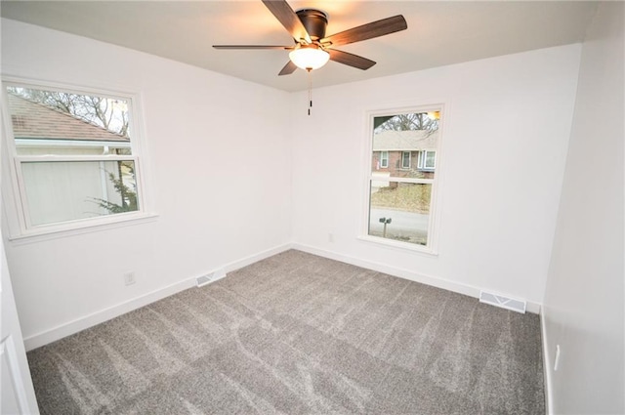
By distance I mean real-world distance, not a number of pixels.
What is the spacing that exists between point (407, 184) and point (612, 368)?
2654 millimetres

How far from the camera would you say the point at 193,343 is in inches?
88.0

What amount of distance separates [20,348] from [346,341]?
1.96 m

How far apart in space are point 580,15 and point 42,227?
13.8ft

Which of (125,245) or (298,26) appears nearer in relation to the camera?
(298,26)

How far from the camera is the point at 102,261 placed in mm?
2490

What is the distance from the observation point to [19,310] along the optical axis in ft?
6.80

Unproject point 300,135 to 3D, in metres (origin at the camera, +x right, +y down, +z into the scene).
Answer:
(-0.19, -1.10, 4.13)

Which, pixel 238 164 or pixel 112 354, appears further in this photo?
pixel 238 164

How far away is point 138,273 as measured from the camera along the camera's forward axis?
273cm

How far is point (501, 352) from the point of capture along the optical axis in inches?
83.4

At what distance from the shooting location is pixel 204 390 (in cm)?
179

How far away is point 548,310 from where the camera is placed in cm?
228

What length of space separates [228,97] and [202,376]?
2865 millimetres

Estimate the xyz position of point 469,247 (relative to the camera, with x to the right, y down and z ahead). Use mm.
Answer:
(1707, 436, 2961)

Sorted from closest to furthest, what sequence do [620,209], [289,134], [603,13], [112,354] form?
[620,209] → [603,13] → [112,354] → [289,134]

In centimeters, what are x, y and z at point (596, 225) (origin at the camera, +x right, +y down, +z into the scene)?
(131, 8, 126)

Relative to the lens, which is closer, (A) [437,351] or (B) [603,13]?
(B) [603,13]

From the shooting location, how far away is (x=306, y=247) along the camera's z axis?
4.36 metres

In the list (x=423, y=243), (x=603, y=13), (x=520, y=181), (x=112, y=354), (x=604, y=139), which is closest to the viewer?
(x=604, y=139)

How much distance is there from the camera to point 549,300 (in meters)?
2.29

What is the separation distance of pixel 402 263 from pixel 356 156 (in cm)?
151

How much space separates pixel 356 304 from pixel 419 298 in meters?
0.71
